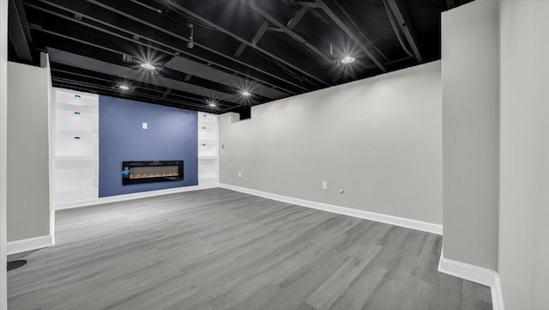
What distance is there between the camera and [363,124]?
3451 millimetres

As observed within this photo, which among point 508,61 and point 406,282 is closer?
point 508,61

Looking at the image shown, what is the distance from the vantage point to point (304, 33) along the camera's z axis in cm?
225

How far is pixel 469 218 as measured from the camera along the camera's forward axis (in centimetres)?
175

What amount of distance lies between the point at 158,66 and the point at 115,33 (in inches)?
36.9

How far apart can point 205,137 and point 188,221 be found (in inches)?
157

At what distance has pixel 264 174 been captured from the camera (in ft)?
17.1

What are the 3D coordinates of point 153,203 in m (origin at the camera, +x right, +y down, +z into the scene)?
(-2.79, 1.13, 4.54)

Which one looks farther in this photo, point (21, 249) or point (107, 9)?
point (21, 249)

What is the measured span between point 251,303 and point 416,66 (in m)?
3.61

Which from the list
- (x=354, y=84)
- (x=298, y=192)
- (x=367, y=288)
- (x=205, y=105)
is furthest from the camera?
(x=205, y=105)

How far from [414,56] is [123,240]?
4.58 meters

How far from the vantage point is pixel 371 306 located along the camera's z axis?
57.0 inches

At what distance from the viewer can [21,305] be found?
4.77 feet

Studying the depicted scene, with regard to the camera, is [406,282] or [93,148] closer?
[406,282]

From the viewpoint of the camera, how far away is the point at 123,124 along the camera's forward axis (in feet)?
16.0

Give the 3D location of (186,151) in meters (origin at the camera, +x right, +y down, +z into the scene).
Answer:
(-2.74, -0.11, 6.14)

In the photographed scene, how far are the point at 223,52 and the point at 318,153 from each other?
8.28 ft

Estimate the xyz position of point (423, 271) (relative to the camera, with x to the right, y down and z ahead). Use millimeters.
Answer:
(1397, 1095, 1851)

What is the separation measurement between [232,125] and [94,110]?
10.8ft

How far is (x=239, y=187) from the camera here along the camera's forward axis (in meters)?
5.98

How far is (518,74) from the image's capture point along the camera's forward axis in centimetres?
107

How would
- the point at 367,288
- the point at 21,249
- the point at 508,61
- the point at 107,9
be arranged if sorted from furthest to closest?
the point at 21,249 > the point at 107,9 > the point at 367,288 > the point at 508,61
